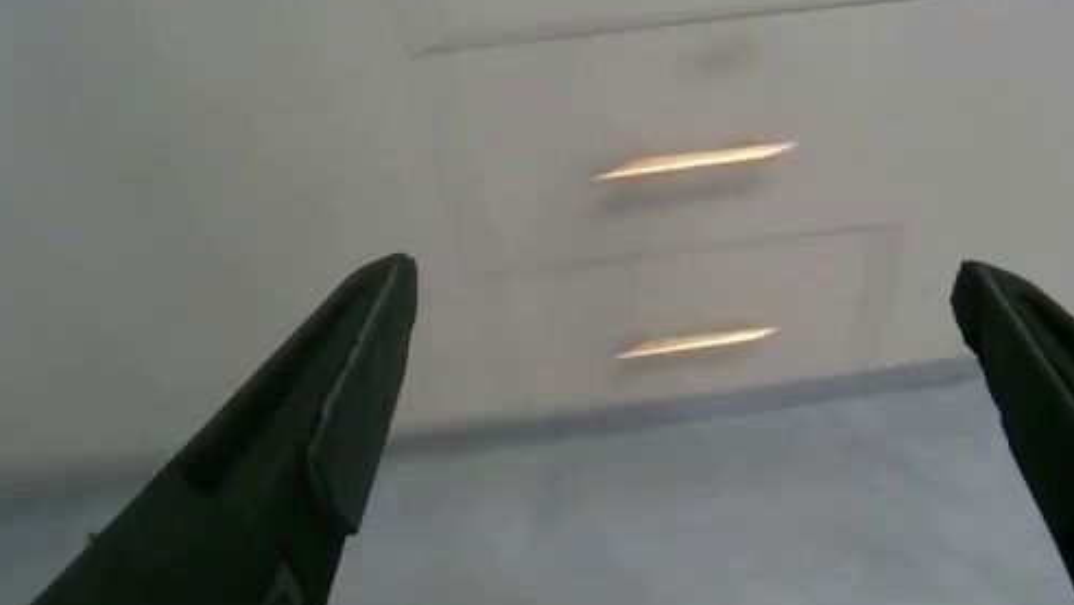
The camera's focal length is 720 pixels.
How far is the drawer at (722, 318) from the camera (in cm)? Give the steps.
True size ≈ 41.1 cm
Opposite edges: (521, 345), (889, 296)
Size in the image = √((889 - 521)² + (345 - 296)²) = 371 px
Depth = focal length × true size / size in the image = 720 × 41.1 / 371 = 79.8 cm
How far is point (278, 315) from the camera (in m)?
0.709
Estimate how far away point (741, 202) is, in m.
0.679
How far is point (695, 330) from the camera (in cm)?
79.7
